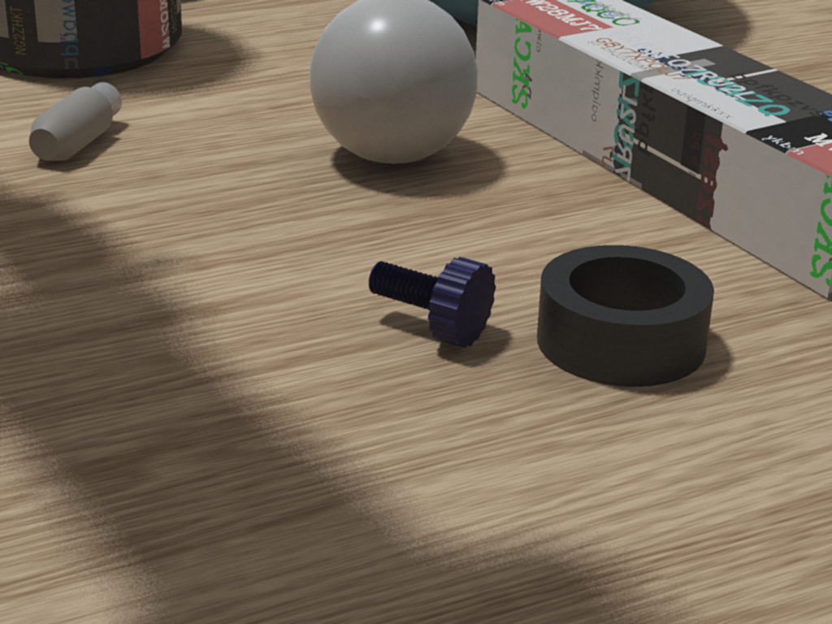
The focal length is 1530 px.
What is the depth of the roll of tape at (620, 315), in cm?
41.4
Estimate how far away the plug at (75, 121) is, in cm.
52.0
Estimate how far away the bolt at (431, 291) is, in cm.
43.7
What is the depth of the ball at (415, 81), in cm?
51.9
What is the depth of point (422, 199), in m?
0.512
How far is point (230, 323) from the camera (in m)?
0.434
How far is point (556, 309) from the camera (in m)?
0.411
